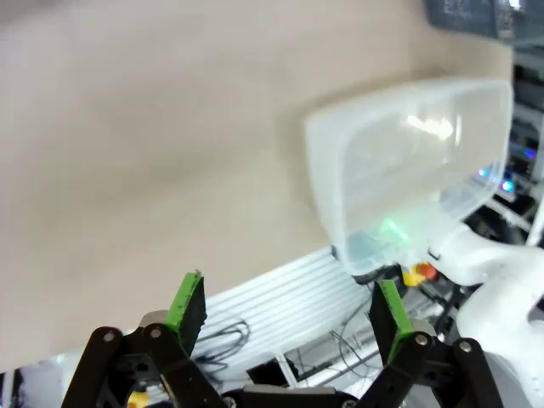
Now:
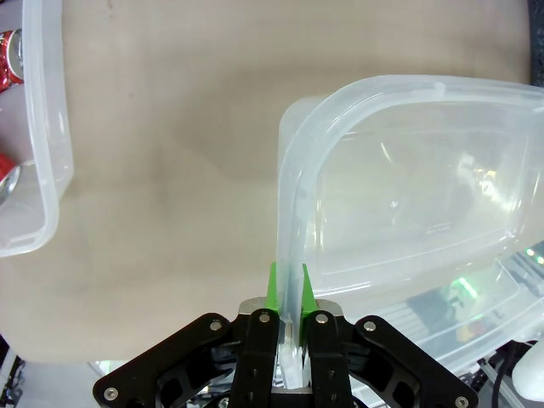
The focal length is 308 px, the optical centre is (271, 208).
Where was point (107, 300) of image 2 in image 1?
[17, 309]
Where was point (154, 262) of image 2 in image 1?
[33, 270]
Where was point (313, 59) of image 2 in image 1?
[95, 56]
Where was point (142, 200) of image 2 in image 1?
[5, 222]
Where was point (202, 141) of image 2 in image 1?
[27, 162]
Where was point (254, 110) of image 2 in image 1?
[57, 123]
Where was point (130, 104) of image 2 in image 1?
out of view
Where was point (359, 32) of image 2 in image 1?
[137, 11]
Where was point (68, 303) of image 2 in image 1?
out of view
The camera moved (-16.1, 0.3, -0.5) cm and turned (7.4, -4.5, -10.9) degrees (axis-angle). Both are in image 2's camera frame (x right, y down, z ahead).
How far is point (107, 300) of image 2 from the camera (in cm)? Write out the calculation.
Match in image 1: (17, 309)
Lens distortion: too large to triangulate
Depth by eye ≈ 32.9 cm
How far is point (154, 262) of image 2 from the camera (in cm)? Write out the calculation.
Match in image 1: (33, 270)
Lens distortion: too large to triangulate
Depth by eye ≈ 32.1 cm
